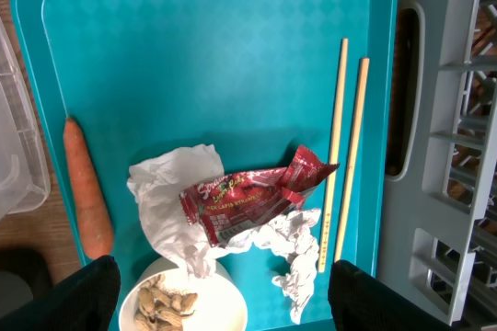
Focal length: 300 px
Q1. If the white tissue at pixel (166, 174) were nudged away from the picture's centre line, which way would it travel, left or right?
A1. left

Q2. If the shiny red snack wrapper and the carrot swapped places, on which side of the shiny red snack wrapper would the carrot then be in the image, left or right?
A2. right

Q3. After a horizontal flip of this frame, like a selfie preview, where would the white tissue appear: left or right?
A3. right

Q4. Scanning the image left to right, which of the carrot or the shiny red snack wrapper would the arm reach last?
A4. the shiny red snack wrapper

